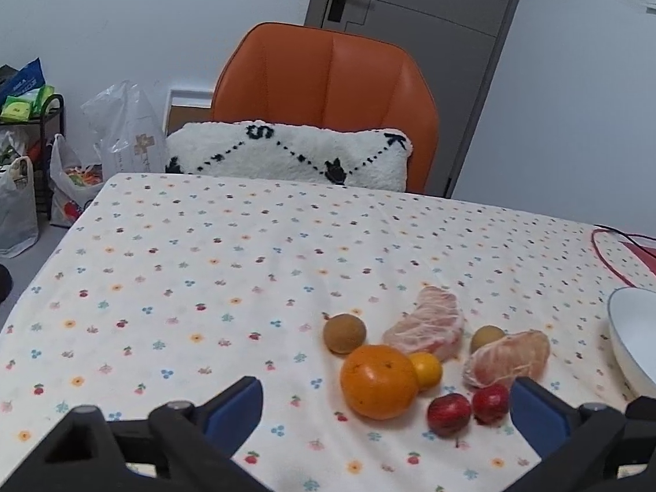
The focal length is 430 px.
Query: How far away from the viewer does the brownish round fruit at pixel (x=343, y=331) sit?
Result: I'd estimate 0.264 m.
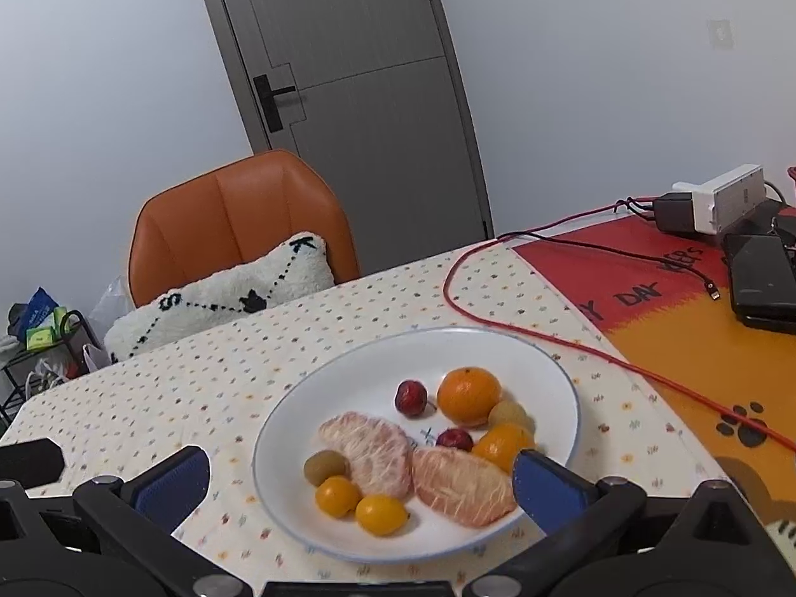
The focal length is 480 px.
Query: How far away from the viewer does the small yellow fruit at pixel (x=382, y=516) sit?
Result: I'd estimate 0.248 m.
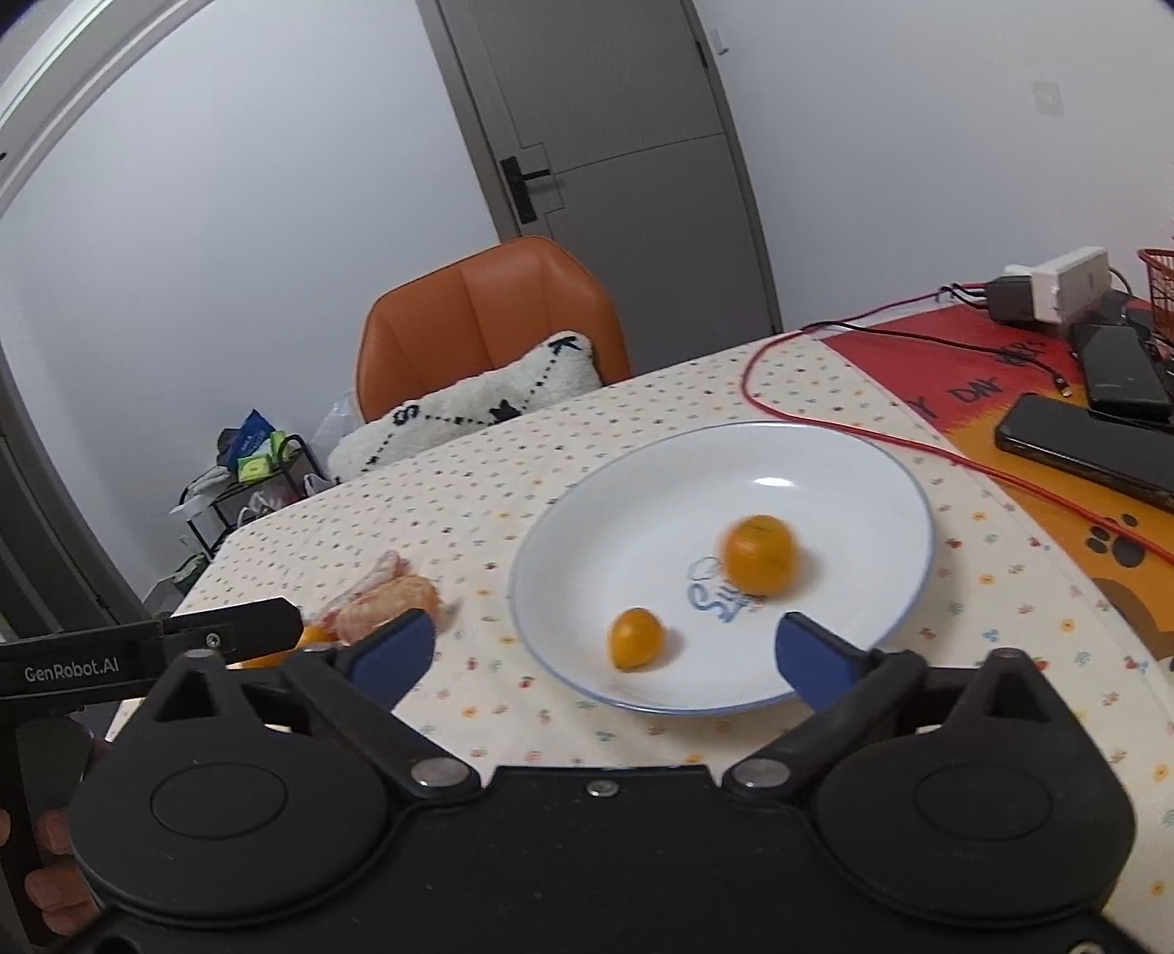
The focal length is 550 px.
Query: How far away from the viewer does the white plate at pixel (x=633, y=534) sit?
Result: I'd estimate 0.321 m.
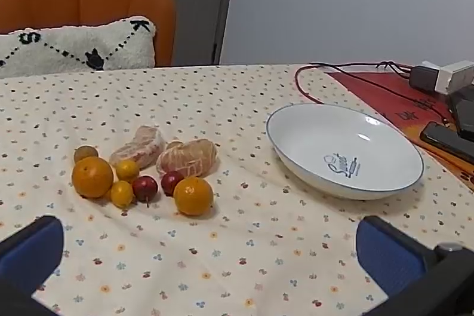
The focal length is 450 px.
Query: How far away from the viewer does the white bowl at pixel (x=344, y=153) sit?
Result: I'd estimate 0.577 m.
